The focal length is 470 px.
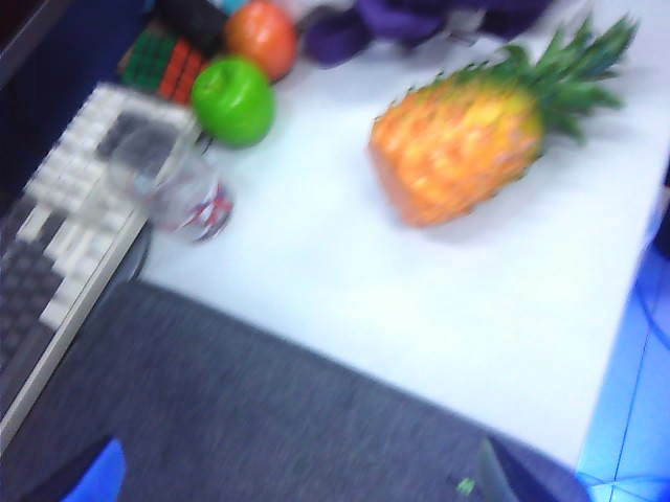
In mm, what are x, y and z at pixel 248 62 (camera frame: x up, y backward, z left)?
(191, -479, 96)

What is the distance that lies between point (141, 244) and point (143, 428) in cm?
18.1

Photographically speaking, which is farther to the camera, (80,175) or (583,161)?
(80,175)

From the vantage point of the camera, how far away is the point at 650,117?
0.384 meters

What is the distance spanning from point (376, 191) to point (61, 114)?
0.368m

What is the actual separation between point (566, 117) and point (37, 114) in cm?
51.8

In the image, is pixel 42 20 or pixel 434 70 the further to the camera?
pixel 434 70

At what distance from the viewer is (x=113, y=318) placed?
419 mm

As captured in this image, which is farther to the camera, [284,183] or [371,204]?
[284,183]

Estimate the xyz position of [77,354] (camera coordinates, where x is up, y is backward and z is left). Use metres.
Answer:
(-0.088, -0.412, 0.229)

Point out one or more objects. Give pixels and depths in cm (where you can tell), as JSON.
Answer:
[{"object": "clear cup", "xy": [173, 188]}, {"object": "green apple", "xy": [232, 99], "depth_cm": 44.7}, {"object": "keyboard", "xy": [52, 263], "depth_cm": 44.3}, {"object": "orange fruit", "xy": [263, 36], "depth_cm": 47.3}, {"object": "white bench", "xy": [345, 283], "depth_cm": 39.6}]

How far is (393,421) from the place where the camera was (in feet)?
1.035

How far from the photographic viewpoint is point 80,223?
45.6 centimetres

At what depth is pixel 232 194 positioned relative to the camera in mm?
478

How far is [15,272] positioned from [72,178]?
0.343ft

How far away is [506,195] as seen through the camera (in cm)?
39.0

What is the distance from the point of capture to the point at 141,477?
34.8 centimetres

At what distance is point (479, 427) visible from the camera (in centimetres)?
30.0
